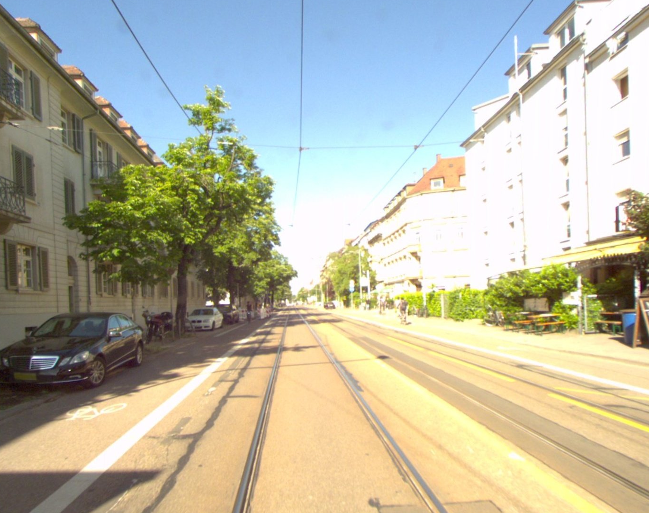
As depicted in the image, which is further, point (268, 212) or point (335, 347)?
point (268, 212)

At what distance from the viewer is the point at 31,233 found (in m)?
15.5

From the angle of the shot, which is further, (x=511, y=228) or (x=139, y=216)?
(x=511, y=228)

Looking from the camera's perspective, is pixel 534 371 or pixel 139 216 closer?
pixel 534 371

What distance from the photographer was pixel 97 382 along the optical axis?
27.0 ft

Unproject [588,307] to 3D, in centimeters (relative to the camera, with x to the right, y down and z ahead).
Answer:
(950, 194, 1593)

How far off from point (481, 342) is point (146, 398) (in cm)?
1272

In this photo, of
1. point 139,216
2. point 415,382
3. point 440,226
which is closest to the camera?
point 415,382

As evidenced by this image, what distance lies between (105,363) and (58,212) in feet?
37.4

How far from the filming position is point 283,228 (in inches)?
1514

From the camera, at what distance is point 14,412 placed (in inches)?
266

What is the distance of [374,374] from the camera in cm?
919

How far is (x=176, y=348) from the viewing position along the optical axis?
15.8 meters

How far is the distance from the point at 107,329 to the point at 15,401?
8.09ft

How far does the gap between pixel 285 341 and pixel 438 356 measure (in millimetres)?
7435

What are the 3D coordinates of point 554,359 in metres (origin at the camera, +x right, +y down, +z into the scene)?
(6.23, 2.85, 11.78)

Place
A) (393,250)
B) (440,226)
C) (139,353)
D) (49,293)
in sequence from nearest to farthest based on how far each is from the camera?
(139,353), (49,293), (440,226), (393,250)

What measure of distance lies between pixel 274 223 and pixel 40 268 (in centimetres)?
2372

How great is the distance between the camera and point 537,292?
58.3 ft

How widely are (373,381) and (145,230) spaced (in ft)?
37.4

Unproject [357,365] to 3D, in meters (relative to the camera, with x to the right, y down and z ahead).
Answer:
(0.82, 2.79, 10.72)

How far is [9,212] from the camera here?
14.4 m

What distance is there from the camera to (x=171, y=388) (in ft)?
27.6
